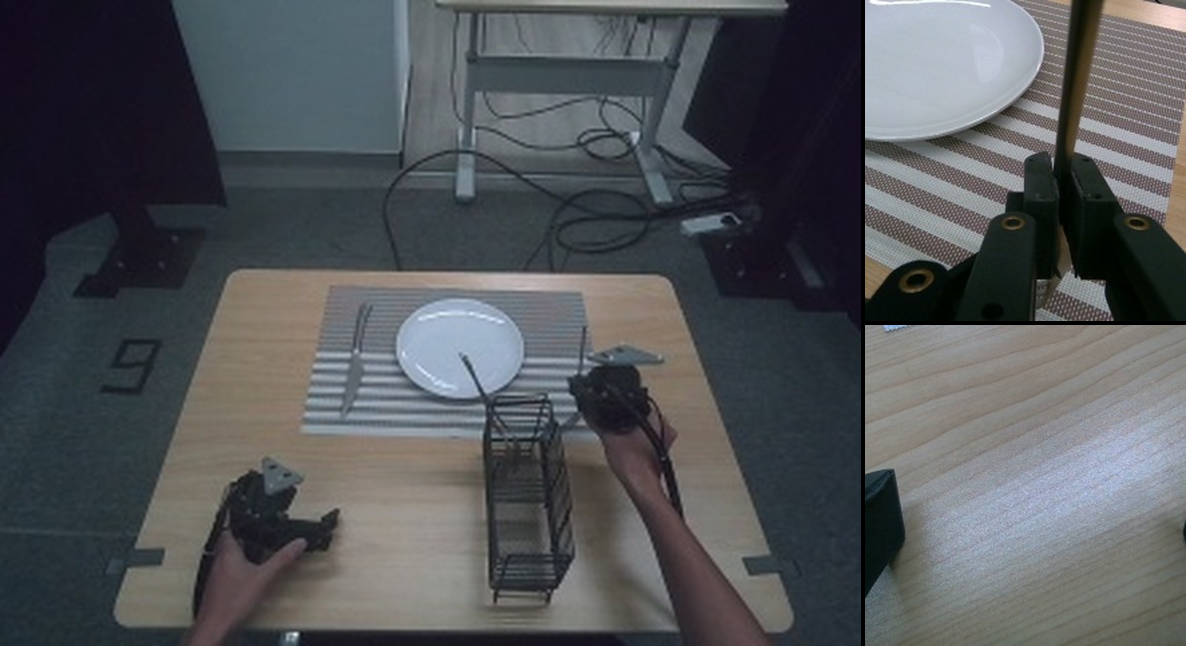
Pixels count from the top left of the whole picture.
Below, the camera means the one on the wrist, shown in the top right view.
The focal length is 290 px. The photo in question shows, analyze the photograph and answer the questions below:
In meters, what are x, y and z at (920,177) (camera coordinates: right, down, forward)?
(-0.070, 0.011, 0.195)

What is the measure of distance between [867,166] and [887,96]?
0.063 meters

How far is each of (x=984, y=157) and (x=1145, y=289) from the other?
16.0cm

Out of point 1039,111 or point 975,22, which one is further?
point 975,22

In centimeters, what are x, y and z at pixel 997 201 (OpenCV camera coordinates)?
(-1.7, 2.6, 18.4)

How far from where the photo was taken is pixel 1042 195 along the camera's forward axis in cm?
7.8

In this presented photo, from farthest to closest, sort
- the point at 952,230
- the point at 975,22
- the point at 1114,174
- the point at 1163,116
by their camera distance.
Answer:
the point at 975,22, the point at 1163,116, the point at 1114,174, the point at 952,230

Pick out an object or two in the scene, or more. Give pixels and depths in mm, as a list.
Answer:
- striped placemat (1123, 121): 220 mm
- white plate (916, 66): 252 mm

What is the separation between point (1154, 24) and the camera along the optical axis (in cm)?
29.1

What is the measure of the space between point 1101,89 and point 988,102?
0.095 m

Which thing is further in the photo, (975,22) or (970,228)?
(975,22)

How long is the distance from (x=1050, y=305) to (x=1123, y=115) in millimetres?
146

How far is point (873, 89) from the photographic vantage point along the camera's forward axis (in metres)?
0.236

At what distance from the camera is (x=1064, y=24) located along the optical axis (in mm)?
292

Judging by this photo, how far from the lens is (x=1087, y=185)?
0.082 meters

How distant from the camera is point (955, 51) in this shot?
0.263 metres

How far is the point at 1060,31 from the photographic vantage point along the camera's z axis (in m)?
0.285

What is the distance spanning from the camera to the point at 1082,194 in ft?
0.254
